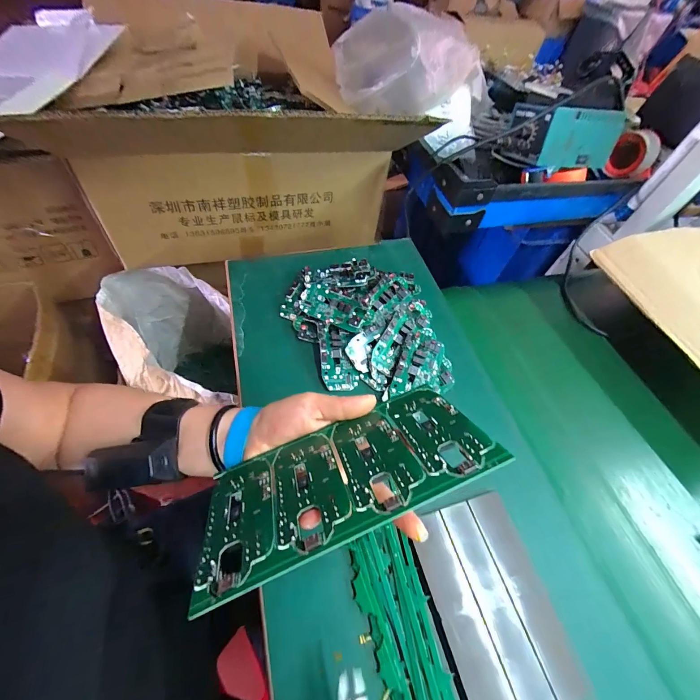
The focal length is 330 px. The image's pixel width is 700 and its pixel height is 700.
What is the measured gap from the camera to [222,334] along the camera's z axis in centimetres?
81.7

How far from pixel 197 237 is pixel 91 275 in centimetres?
29.0

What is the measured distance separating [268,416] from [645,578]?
1.288 feet

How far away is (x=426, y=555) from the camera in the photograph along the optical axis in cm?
28.9

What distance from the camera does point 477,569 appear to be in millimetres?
289

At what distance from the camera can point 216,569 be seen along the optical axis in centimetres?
18.6

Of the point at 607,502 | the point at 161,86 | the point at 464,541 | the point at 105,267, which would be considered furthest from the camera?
the point at 105,267

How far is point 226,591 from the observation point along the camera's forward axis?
0.168 m

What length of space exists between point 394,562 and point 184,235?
58.1 centimetres

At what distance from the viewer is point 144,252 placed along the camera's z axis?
1.890 ft

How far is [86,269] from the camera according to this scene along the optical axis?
671 millimetres

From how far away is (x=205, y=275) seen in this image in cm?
65.9

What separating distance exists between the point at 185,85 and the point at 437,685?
743 millimetres

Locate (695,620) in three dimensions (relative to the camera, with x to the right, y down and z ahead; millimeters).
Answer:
(311, 244, 295)

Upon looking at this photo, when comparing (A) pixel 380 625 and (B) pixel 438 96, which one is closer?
(A) pixel 380 625

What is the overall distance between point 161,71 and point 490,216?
1.852ft

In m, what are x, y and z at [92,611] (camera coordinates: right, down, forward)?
(-0.182, 0.185, 0.231)

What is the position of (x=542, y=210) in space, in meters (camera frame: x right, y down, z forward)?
(0.344, -0.250, 0.586)

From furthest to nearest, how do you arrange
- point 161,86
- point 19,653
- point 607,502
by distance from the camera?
point 161,86 → point 607,502 → point 19,653

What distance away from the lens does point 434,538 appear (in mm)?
298

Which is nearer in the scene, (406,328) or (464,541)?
(464,541)

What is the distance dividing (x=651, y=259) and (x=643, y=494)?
1.026 feet

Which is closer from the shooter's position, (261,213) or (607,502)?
(607,502)
